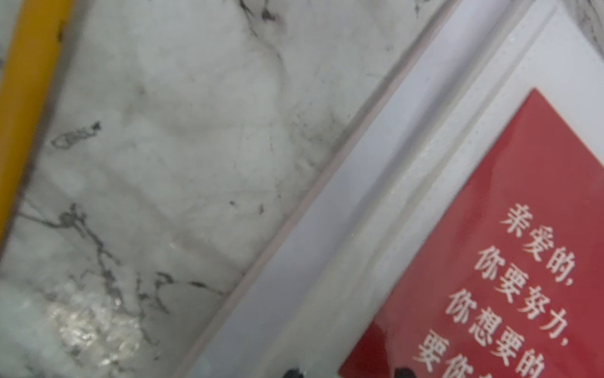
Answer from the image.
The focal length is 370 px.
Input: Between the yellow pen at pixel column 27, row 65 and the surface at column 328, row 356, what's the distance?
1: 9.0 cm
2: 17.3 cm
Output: 1: 9.0 cm
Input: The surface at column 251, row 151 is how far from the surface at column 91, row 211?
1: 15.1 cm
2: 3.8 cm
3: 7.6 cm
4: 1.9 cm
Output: 2: 3.8 cm
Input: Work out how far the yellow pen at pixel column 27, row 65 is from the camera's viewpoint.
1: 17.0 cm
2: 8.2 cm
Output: 2: 8.2 cm
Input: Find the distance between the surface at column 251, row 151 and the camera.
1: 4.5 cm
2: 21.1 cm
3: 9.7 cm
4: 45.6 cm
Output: 3: 9.7 cm
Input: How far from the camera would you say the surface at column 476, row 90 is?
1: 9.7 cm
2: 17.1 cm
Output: 1: 9.7 cm
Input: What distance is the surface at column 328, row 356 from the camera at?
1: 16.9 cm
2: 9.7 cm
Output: 2: 9.7 cm
